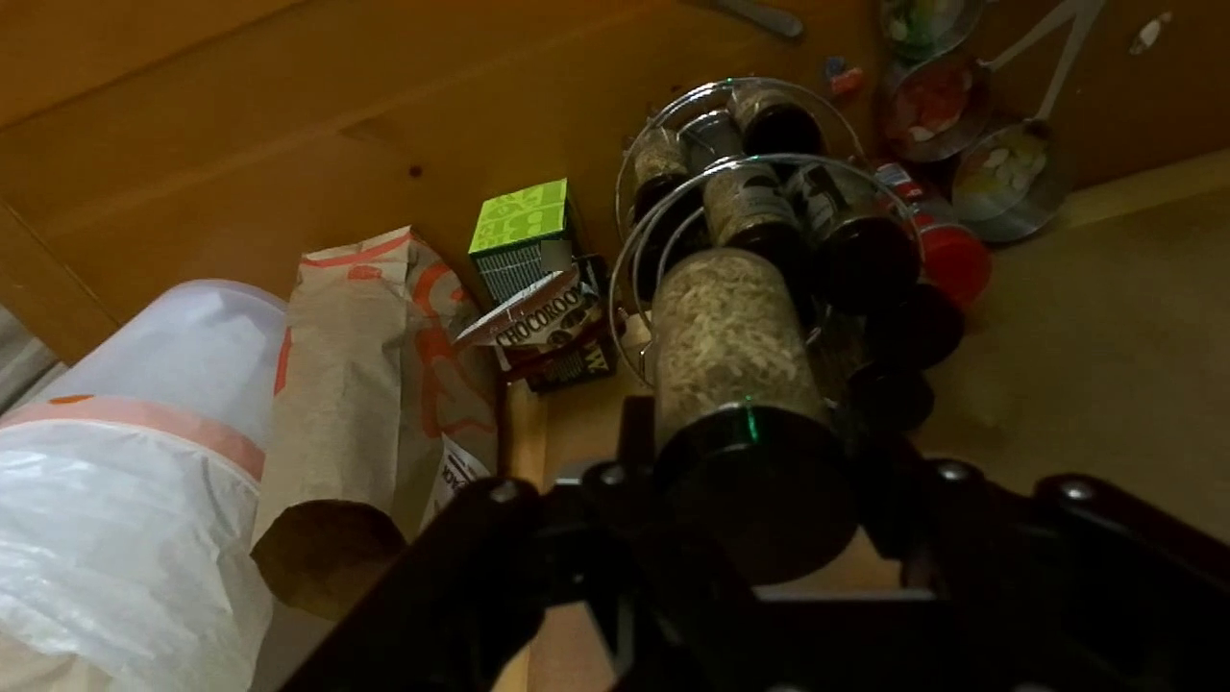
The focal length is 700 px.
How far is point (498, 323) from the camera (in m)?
0.471
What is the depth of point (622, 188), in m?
0.489
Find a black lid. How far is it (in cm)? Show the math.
Pixel: (911, 333)
Edge pixels: (874, 358), (954, 306)
Size in pixels = sqrt((954 - 874)**2 + (358 - 306)**2) = 95 px
Physical size ~ 4.4 cm
Distance from the camera = focal length * physical size / size in pixels = 700 * 4.4 / 95 = 32.4 cm
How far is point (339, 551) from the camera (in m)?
0.405
